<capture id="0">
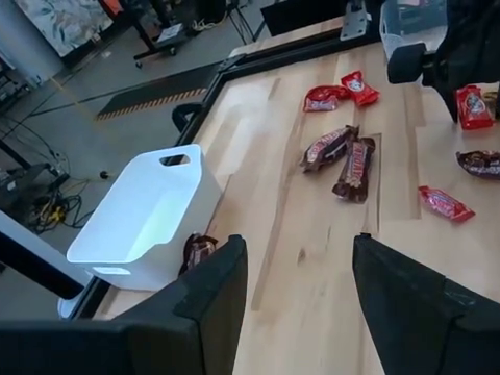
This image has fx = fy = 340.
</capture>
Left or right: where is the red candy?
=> right
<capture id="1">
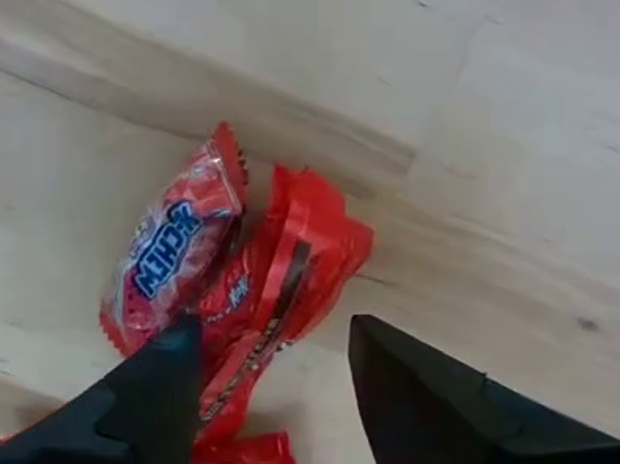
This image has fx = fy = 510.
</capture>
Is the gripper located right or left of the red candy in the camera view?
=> right
